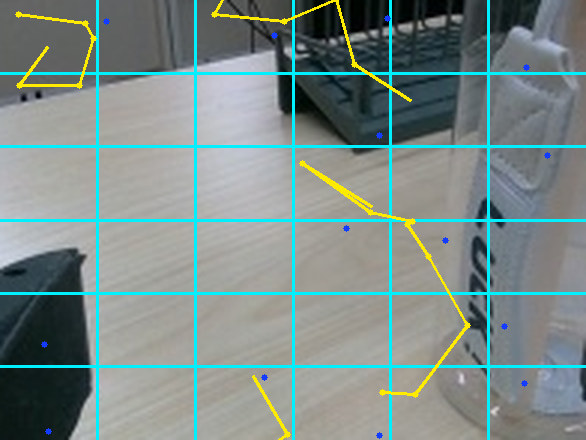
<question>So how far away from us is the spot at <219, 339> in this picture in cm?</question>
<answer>approximately 24.9 cm</answer>
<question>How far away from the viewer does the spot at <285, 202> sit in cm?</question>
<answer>approximately 35.2 cm</answer>
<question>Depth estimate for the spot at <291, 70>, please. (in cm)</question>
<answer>approximately 45.3 cm</answer>
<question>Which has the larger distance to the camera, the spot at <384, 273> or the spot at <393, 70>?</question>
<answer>the spot at <393, 70></answer>
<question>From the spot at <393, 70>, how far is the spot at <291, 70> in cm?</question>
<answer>approximately 7.2 cm</answer>
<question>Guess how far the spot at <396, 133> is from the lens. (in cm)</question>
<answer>approximately 41.7 cm</answer>
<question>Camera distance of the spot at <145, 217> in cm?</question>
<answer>approximately 33.7 cm</answer>
